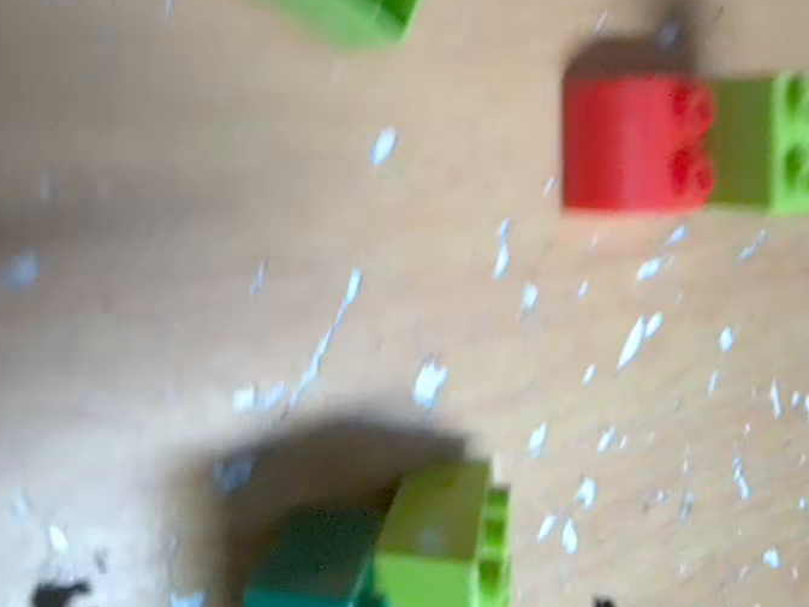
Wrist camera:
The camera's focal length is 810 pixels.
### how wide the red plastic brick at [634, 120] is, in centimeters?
The red plastic brick at [634, 120]: about 4 centimeters.

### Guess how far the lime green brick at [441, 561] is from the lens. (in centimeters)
15 centimeters, roughly.

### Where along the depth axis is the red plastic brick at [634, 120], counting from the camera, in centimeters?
The depth is 20 centimeters.

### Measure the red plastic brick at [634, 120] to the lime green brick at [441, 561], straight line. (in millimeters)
Roughly 108 millimeters in a straight line.

